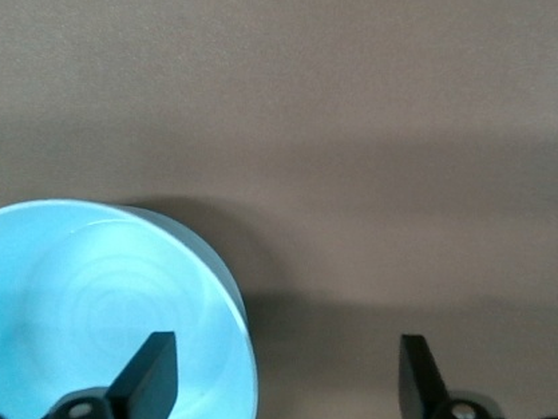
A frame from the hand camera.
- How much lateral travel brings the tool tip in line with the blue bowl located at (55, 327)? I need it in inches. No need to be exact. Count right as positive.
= -4
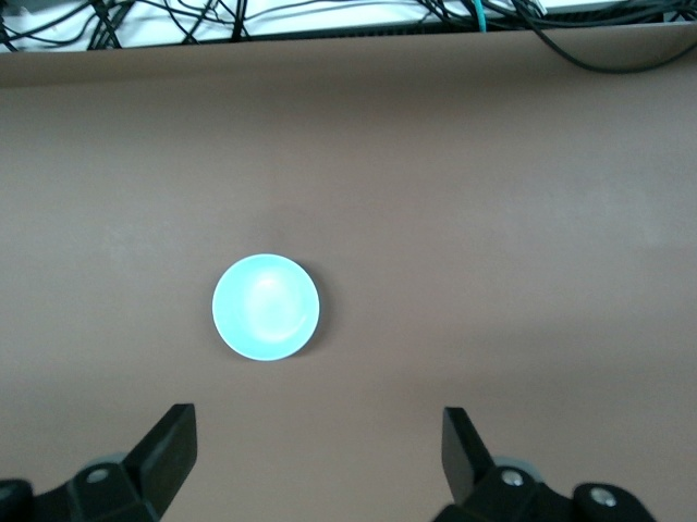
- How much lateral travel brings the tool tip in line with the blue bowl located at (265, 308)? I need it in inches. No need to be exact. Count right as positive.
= -4
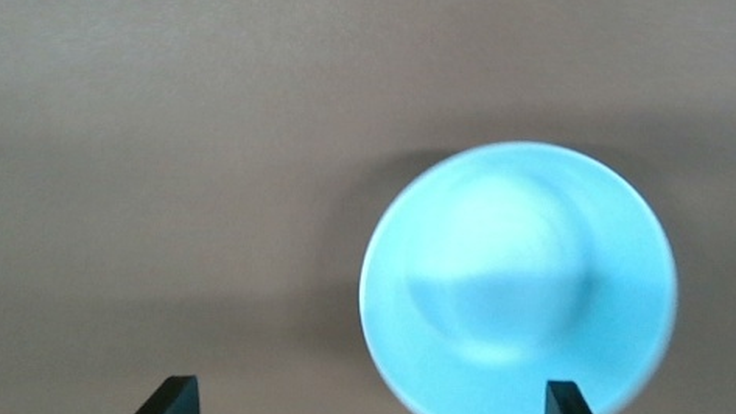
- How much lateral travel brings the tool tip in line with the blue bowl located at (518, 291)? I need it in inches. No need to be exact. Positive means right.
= +2
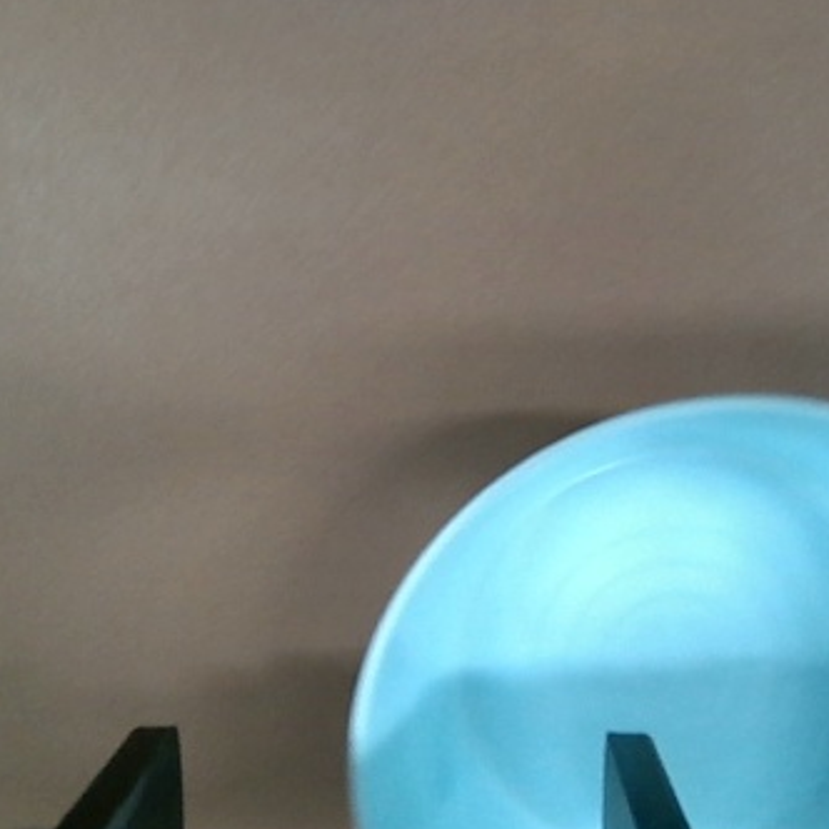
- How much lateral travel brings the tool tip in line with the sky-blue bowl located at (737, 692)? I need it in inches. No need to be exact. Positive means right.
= +3
